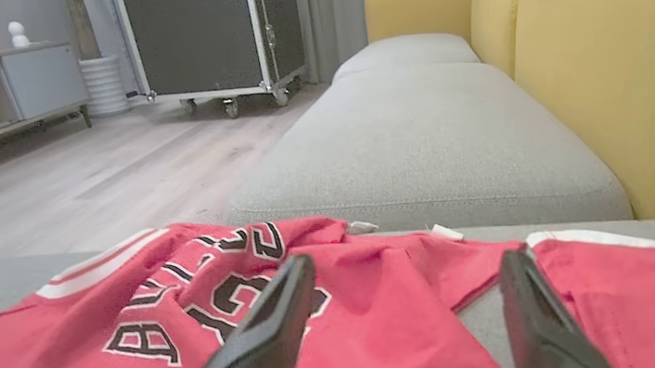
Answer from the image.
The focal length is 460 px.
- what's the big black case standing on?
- It's standing on wheels on the wood-look floor.
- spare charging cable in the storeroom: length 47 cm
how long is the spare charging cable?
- 47 cm
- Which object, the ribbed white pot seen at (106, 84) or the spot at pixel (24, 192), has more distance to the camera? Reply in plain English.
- That would be the ribbed white pot seen at (106, 84).
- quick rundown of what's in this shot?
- Two dark gripper fingers are over red clothing, including a jersey with lettering, on a grey sofa with yellow backs, with a wheeled black case, a pot and a cabinet in the background.
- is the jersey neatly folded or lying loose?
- It's lying loose and rumpled.
